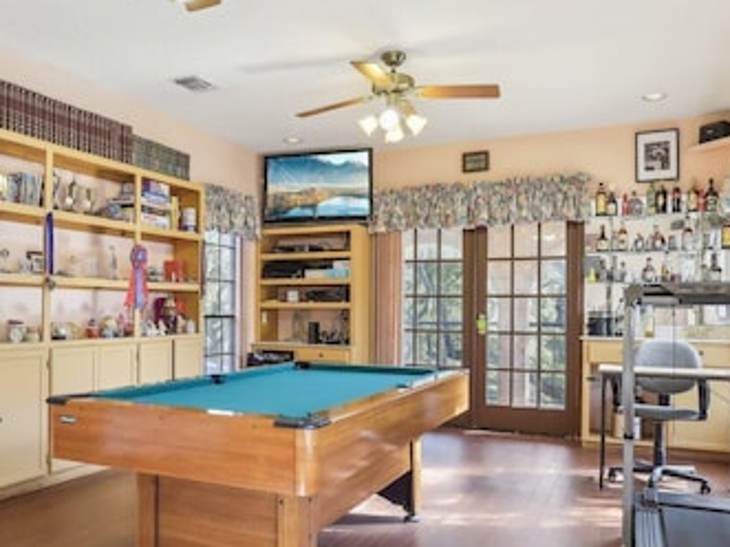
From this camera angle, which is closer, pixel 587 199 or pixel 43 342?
pixel 43 342

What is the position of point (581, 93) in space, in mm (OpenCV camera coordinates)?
(1648, -1395, 5582)

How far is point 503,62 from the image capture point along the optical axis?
4832 millimetres

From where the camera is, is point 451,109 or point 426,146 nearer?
point 451,109

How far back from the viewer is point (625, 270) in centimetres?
654

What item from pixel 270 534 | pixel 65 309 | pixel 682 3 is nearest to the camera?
pixel 270 534

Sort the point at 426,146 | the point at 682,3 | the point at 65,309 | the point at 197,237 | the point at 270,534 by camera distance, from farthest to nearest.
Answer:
the point at 426,146, the point at 197,237, the point at 65,309, the point at 682,3, the point at 270,534

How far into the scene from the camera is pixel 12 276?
409cm

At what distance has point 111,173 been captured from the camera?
5159 millimetres

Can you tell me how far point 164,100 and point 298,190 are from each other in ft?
6.87

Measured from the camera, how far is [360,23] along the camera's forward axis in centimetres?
409

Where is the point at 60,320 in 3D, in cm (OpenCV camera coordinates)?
(-227, 35, 475)

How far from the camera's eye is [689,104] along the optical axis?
5977mm

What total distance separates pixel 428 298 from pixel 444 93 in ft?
10.3

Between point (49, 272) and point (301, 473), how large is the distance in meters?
2.95

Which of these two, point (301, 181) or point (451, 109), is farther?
point (301, 181)

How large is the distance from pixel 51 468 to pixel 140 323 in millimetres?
1274

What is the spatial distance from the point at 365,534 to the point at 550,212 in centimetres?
398

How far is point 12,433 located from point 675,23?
4737mm

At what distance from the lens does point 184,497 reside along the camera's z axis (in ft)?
9.00

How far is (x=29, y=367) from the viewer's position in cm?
413

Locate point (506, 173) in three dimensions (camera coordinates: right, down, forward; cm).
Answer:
(134, -97, 688)

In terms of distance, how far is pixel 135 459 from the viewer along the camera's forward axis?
243 cm
